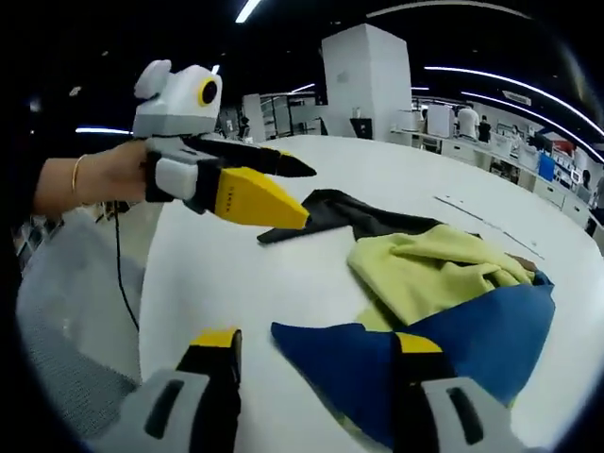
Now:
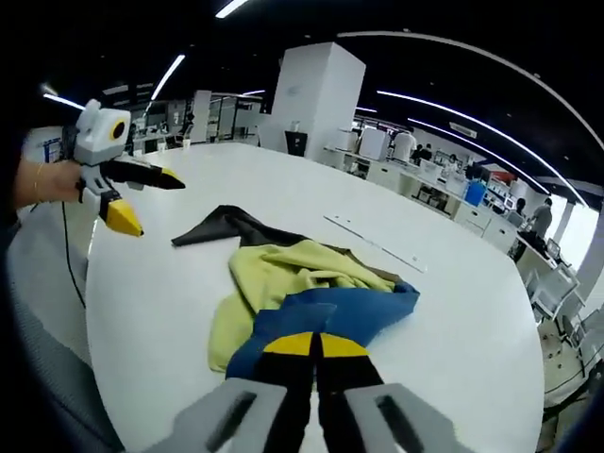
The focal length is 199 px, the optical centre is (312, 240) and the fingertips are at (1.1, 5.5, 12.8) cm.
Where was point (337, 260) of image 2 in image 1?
[486, 249]
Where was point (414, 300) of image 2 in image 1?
[551, 293]
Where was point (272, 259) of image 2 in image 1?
[404, 252]
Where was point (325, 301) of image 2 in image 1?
[507, 306]
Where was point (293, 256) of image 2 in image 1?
[432, 247]
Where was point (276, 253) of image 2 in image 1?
[409, 244]
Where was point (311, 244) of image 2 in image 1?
[450, 231]
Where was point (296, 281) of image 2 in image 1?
[456, 281]
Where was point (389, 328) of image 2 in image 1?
[549, 333]
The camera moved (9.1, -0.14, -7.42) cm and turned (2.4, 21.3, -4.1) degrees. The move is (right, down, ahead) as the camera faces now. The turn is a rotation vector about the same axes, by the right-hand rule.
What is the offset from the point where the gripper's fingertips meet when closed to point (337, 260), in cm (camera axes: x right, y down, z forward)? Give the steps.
In image 1: (486, 249)
Lens distortion: too large to triangulate
Depth by eye ≈ 32.3 cm
Right of the camera ≈ 4.1 cm
Down from the camera ≈ 3.1 cm
From the fingertips = (right, down, depth) - fingertips = (4.1, 3.1, 32.3) - (1.1, 5.5, 12.8) = (3.0, -2.4, 19.5) cm
Between the fingers? no
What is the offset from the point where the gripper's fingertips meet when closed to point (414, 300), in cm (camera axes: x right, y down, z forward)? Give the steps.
In image 1: (551, 293)
Lens distortion: too large to triangulate
Depth by eye ≈ 28.7 cm
Right of the camera ≈ 16.9 cm
Down from the camera ≈ 9.8 cm
From the fingertips = (right, down, depth) - fingertips = (16.9, 9.8, 28.7) - (1.1, 5.5, 12.8) = (15.8, 4.3, 15.9) cm
Between the fingers? no
